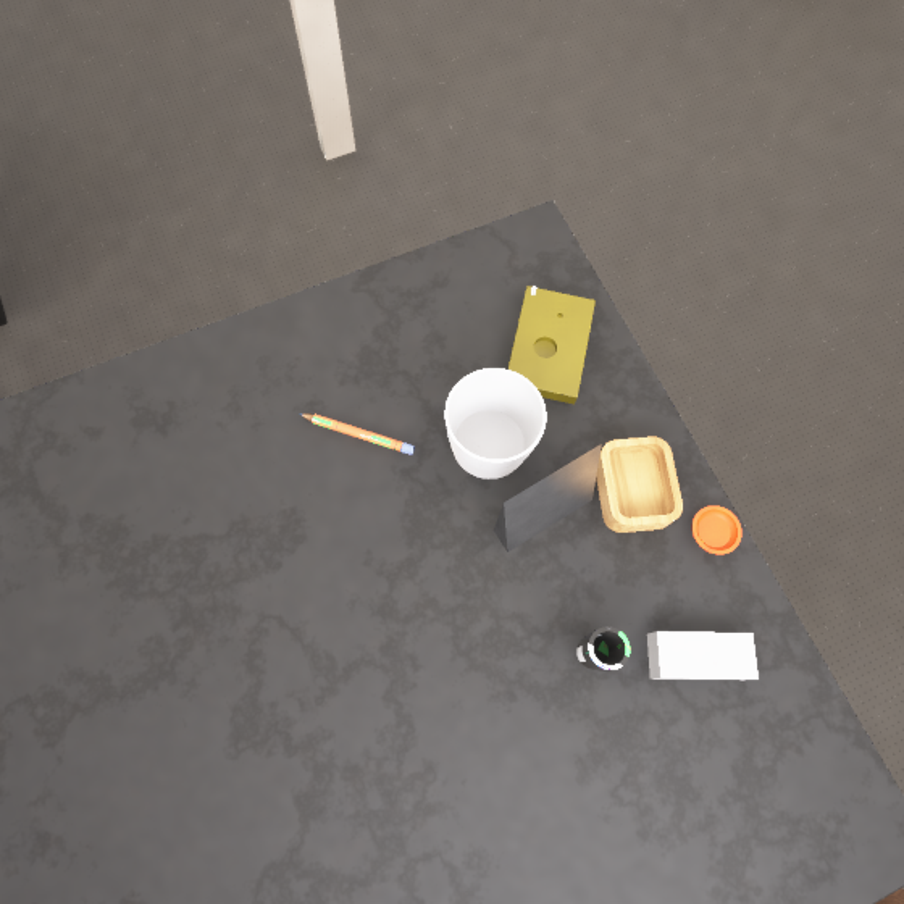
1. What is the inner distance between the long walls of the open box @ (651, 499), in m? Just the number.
0.059
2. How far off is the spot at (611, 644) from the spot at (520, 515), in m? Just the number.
0.156
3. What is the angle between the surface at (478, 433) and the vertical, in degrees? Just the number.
90
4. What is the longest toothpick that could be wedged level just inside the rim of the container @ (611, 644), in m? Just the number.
0.030
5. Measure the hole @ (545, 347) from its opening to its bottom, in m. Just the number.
0.009
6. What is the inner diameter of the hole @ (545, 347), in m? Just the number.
0.027
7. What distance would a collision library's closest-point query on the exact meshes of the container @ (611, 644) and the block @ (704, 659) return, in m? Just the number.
0.037
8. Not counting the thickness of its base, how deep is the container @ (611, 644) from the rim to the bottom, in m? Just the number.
0.059
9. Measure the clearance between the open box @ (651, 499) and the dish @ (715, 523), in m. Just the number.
0.020
